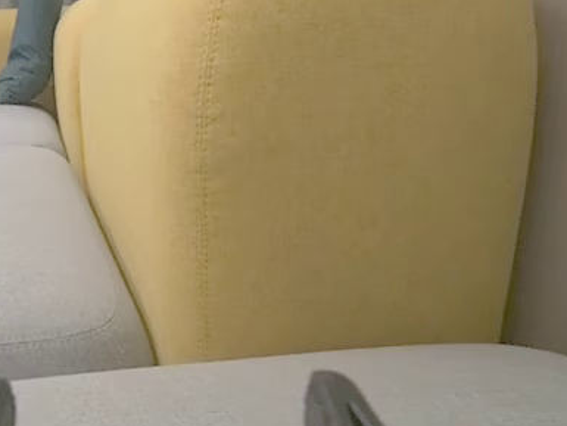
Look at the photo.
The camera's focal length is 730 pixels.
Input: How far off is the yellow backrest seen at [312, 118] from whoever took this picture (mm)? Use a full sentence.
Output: The image puts the yellow backrest seen at [312, 118] at a depth of 590 mm.
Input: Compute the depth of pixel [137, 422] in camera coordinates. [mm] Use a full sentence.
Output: In this image, the depth of pixel [137, 422] is roughly 389 mm.
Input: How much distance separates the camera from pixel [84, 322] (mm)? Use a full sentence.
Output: The z-distance from the camera to pixel [84, 322] is 664 mm.
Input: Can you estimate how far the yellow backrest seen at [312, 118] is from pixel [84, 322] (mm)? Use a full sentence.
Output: distance from pixel [84, 322] to the yellow backrest seen at [312, 118] is roughly 279 mm
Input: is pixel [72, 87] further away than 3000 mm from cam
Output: No
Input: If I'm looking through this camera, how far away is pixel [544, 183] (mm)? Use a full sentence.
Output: From where the picture was taken, pixel [544, 183] is about 696 mm away.
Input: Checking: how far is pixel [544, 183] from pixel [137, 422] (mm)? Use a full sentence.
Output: A straight line from pixel [544, 183] to pixel [137, 422] would be 453 mm long.
